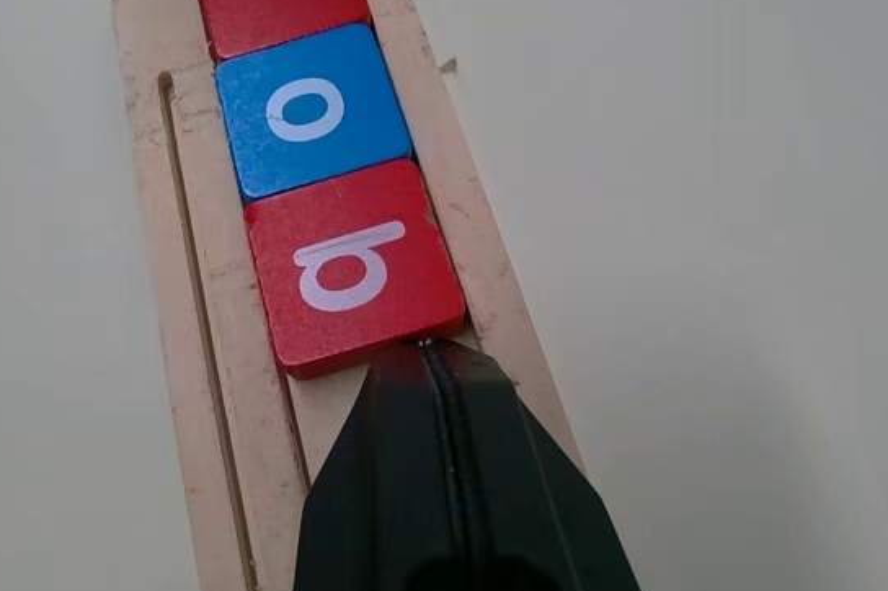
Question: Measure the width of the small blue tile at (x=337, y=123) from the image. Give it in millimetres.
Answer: around 31 mm

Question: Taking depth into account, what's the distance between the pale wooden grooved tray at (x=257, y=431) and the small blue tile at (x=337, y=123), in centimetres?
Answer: around 6.0 cm

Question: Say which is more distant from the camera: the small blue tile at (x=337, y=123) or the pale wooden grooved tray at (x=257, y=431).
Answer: the small blue tile

